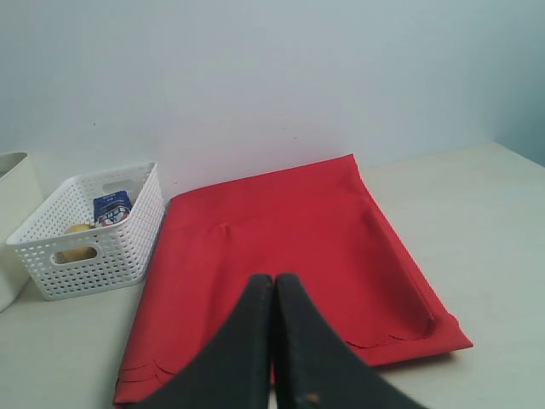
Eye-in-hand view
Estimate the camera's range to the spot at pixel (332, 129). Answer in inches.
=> Approx. 26.9 inches.
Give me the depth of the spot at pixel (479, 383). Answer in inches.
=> Approx. 12.7 inches.
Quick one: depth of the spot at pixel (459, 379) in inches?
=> Approx. 12.9 inches.
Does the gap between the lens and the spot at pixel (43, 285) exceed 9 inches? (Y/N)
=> Y.
